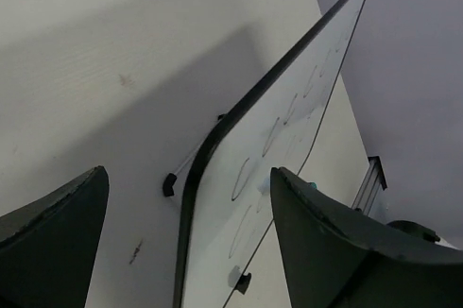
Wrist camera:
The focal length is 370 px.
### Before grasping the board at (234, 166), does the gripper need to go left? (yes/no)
No.

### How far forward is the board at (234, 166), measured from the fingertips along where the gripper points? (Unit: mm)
31 mm.

